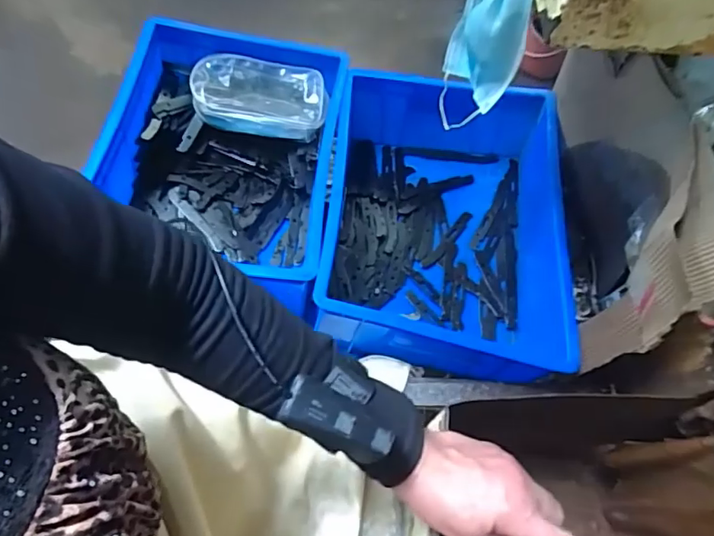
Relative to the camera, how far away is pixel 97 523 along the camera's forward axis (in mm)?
229

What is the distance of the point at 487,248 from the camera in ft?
2.61

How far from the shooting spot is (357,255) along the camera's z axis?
0.76 m

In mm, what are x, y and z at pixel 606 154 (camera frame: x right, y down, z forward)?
(292, -133, 639)

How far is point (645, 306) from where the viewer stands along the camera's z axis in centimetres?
50.7

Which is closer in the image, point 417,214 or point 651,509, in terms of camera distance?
point 651,509

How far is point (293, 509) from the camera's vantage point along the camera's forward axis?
598 millimetres

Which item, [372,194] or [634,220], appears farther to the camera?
[372,194]

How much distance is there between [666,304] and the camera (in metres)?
0.48

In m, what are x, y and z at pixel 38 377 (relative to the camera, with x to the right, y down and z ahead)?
(-0.156, 0.053, 0.242)

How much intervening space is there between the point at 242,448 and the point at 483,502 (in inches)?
10.93

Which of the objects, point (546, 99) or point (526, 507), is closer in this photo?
point (526, 507)

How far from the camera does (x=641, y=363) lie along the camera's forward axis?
56.9 centimetres

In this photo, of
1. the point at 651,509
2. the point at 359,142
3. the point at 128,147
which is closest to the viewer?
the point at 651,509

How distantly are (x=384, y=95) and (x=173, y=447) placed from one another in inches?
23.00

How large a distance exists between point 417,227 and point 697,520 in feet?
1.57

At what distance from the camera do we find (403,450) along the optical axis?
37.4 centimetres

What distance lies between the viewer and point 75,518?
8.72 inches

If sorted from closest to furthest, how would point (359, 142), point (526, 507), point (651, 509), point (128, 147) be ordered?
point (526, 507), point (651, 509), point (128, 147), point (359, 142)

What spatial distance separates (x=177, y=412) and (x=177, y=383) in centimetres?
3.8

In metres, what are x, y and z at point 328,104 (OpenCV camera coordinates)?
(-0.046, -0.249, 0.798)

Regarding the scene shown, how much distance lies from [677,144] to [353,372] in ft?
1.32

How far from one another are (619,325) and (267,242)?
45.2 centimetres
